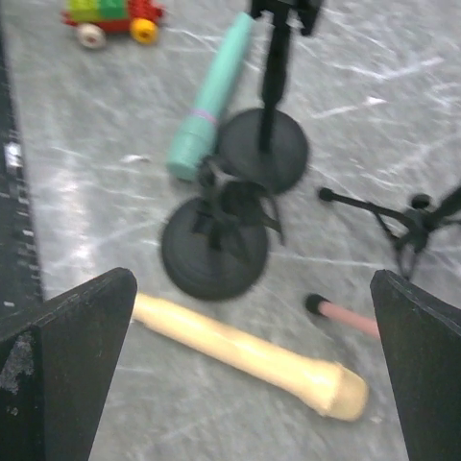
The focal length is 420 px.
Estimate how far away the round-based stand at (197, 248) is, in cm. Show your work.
Physical size ≈ 11.0 cm
Edges: (163, 233), (260, 275)
Size in pixels = √((260 - 163)² + (275 - 233)²) = 106 px
Distance = focal length × physical size / size in pixels = 420 × 11.0 / 106 = 43.6 cm
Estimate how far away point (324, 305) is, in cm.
40.4
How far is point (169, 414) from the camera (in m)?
0.390
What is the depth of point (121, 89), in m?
0.498
